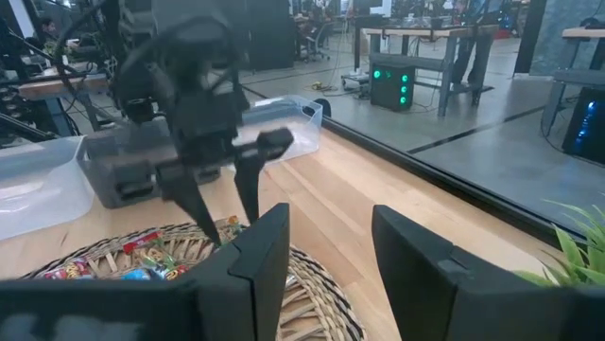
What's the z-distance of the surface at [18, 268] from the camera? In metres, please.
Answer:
0.33 meters.
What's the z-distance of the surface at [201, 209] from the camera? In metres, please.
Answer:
0.28 meters.
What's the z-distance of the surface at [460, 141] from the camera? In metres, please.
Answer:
2.61 meters.
